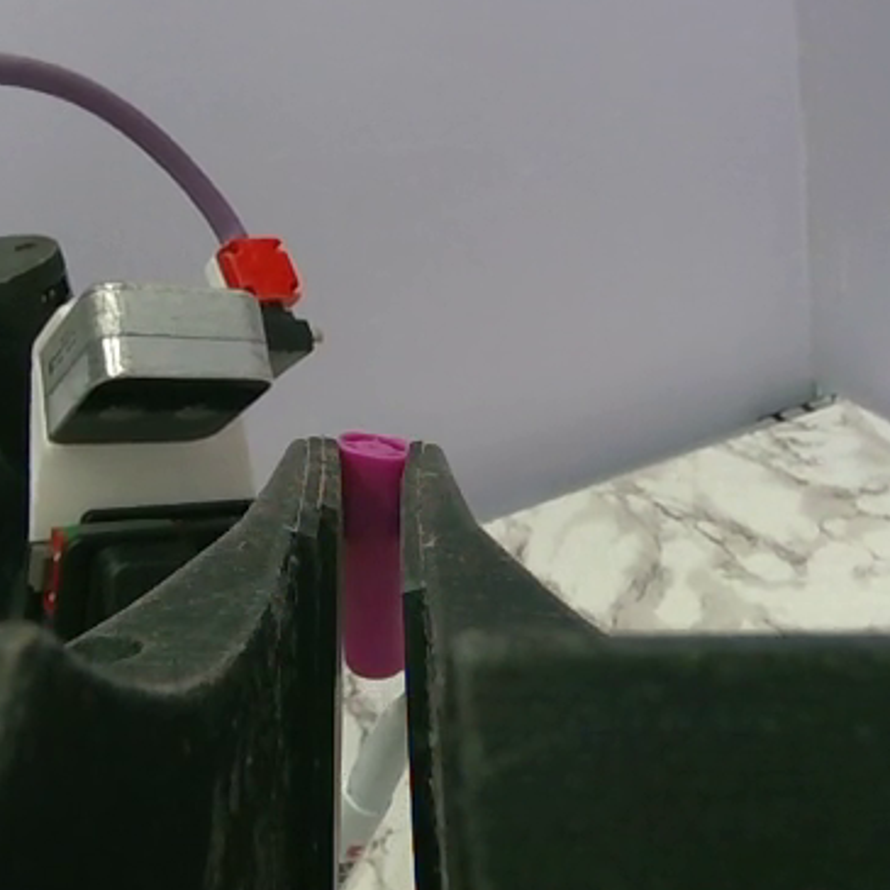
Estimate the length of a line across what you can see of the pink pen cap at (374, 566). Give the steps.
Actual span ≈ 3.7 cm
Opposite edges: (374, 435), (374, 679)
Apparent span = 679 - 435 = 244 px
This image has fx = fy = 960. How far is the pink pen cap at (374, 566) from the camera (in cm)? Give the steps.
Depth = focal length × actual span / apparent span = 960 × 3.7 / 244 = 14.6 cm
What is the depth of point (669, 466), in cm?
78.3
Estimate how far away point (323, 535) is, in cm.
10.6
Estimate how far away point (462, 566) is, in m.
0.09
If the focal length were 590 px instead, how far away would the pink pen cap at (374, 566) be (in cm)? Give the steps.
Depth = focal length × actual span / apparent span = 590 × 3.7 / 244 = 8.9 cm
